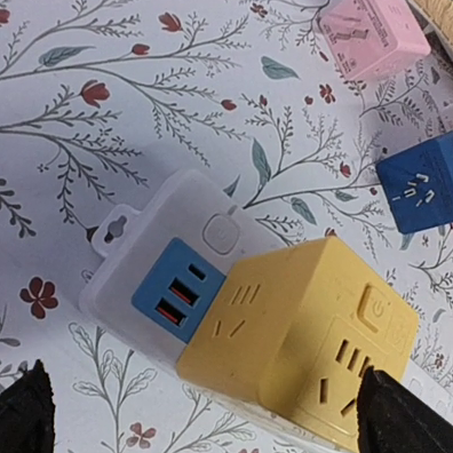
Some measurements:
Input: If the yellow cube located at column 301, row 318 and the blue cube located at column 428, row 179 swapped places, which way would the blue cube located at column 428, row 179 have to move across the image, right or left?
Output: Left
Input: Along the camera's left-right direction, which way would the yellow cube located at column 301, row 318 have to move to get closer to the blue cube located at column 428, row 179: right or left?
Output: Right
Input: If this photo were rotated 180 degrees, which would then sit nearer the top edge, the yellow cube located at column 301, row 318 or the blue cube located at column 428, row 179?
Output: The yellow cube
